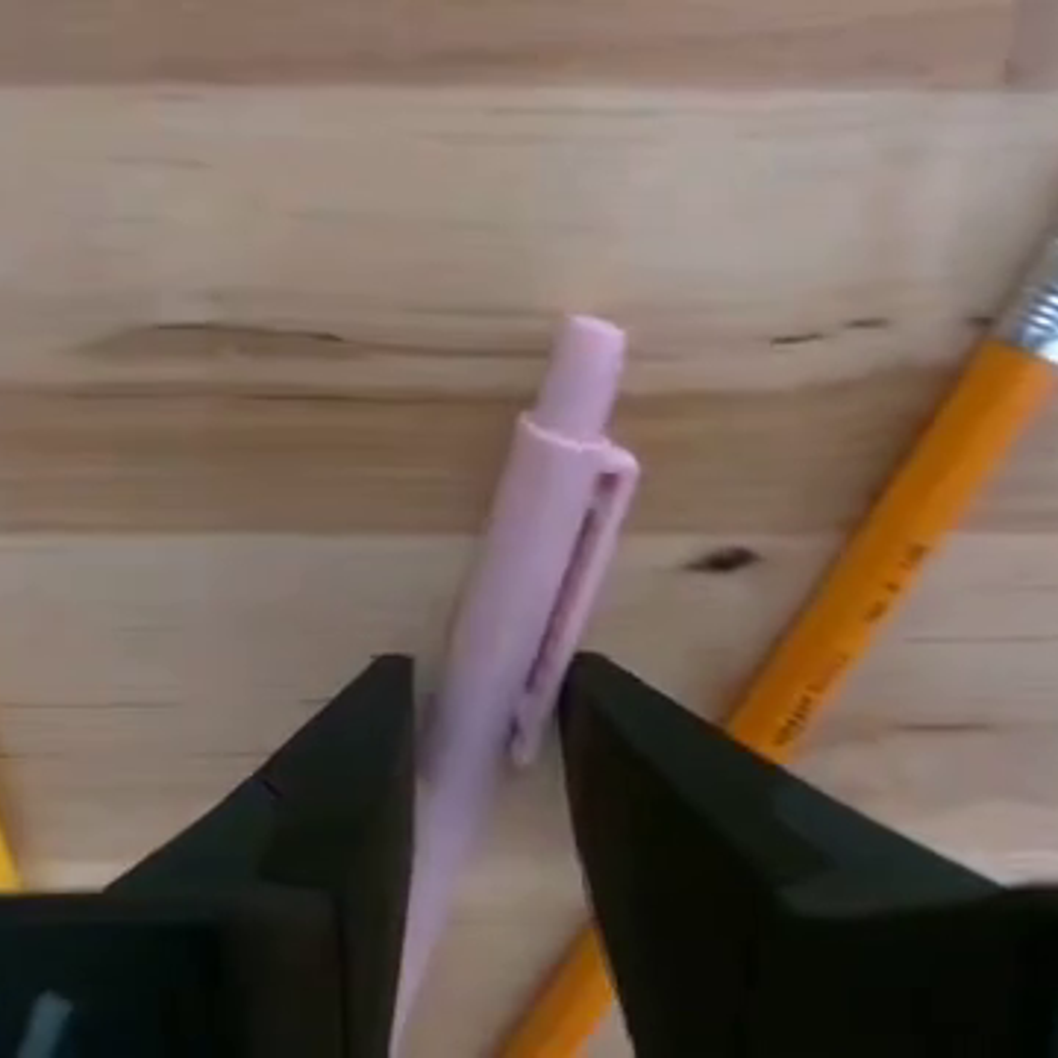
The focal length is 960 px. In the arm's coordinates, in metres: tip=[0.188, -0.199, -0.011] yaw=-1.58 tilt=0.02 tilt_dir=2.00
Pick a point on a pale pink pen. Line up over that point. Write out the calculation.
Pale pink pen: at (565, 489)
Going straight down, the gripper lands at: (501, 693)
Error right in the image ≈ 0.006 m
Error up in the image ≈ 0.025 m
Image right, in the arm's axes = (cos(yaw), sin(yaw)) = (cos(-1.58), sin(-1.58)) = (-0.009, -1.000)
Image up, in the arm's axes = (-sin(yaw), cos(yaw)) = (1.000, -0.009)
Move = error right · image right + error up · image up = 0.006 · (-0.009, -1.000) + 0.025 · (1.000, -0.009) = (0.025, -0.006) m
Goal = tip + move = (0.188, -0.199) + (0.025, -0.006) = (0.213, -0.205) m
Length of the move = √(0.025² + (-0.006)²) = 0.026 m
Lined up before moving (within 0.02 m)? 0.026 ≥ 0.02, so no
